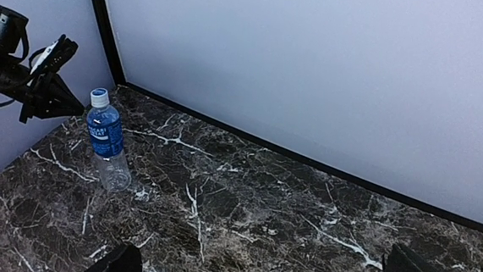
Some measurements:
If a vertical line through the gripper splits the frame and I delete the piece holding the white cap seen at x=98, y=95, is it the left or right piece that gets deleted?
Answer: left
If a crop mistakenly cut the white cap seen at x=98, y=95 out of the photo, which half was kept, right or left?
Answer: right
